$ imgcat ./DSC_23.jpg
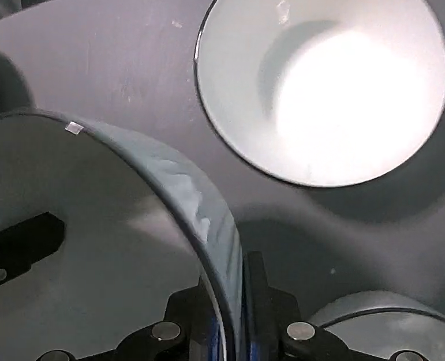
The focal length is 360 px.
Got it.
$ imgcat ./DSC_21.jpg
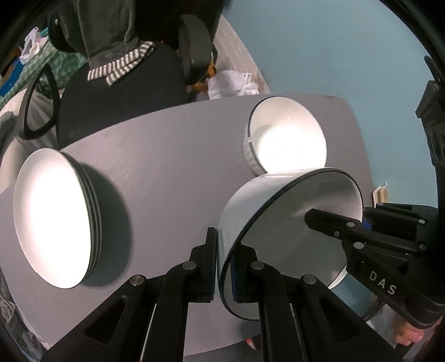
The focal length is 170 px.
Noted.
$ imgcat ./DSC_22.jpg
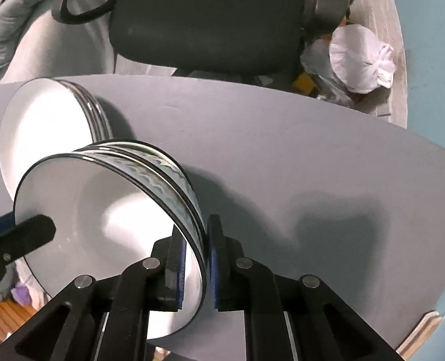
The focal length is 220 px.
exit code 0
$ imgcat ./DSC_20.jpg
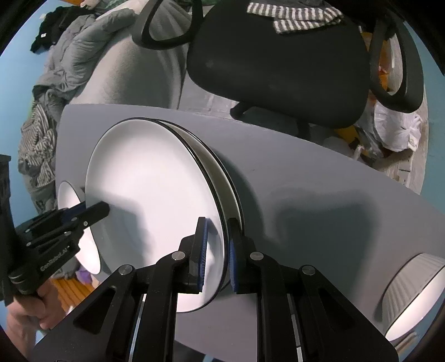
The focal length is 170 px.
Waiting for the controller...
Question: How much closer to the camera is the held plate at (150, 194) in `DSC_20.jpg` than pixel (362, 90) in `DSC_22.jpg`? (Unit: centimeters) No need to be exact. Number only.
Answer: 31

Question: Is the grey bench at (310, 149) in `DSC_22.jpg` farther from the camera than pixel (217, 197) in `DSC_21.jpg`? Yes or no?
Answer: no

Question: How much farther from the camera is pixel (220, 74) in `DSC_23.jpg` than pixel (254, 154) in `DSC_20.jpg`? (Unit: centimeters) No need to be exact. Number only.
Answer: 3

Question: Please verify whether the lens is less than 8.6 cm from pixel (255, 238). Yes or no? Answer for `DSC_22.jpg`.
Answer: no

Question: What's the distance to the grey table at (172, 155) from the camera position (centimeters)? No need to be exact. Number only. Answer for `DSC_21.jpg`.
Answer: 19

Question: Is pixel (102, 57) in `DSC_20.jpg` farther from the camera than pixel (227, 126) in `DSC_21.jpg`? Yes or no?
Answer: yes

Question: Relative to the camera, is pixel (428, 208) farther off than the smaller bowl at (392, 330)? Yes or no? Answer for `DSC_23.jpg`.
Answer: yes

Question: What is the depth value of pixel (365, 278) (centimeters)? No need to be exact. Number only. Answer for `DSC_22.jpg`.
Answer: 18

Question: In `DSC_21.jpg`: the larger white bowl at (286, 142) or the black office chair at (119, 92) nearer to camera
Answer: larger white bowl

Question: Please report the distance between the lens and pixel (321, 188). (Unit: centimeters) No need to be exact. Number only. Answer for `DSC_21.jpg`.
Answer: 11

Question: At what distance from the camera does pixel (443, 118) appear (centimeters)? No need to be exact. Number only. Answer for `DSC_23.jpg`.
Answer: 16

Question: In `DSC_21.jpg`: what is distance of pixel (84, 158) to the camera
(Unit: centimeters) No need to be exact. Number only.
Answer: 17

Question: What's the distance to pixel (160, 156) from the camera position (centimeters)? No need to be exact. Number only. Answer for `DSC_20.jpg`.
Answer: 13

